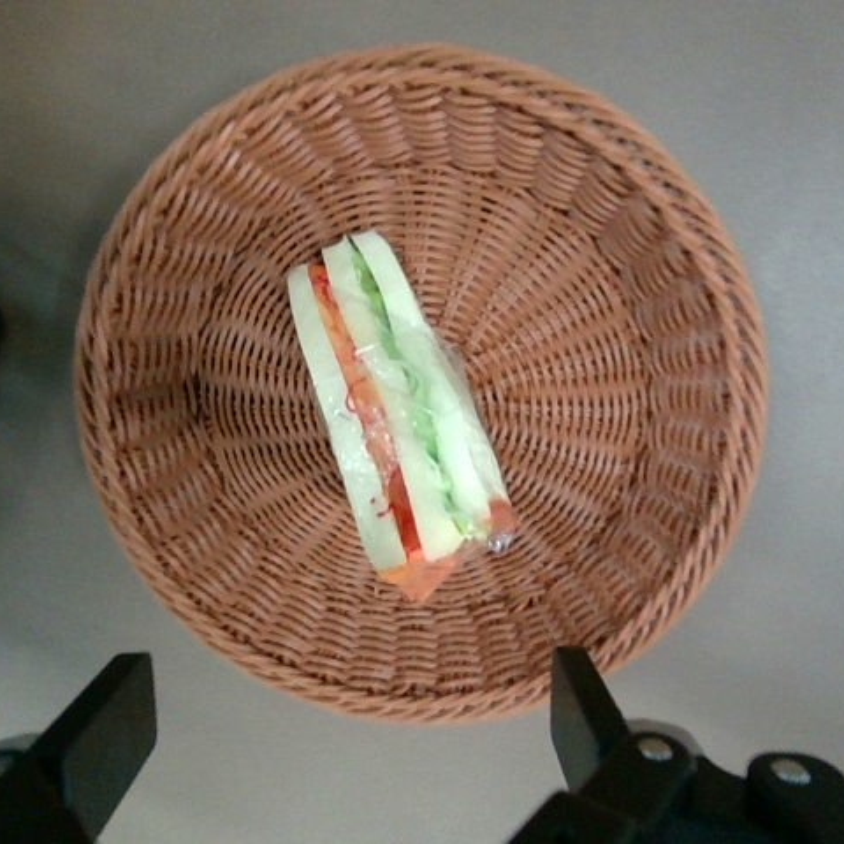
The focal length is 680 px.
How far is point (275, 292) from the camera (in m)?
0.317
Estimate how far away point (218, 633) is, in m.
0.322
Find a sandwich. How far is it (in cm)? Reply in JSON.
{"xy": [396, 422], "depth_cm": 24.2}
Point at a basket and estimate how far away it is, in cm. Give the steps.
Position in the image: (621, 264)
Endpoints: (111, 525), (728, 239)
Span in the image = √((728 - 111)² + (525 - 239)²) = 680 px
Physical span ≈ 29.2 cm
Distance = focal length × physical span / span in the image = 680 × 29.2 / 680 = 29.2 cm
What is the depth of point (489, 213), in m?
0.303
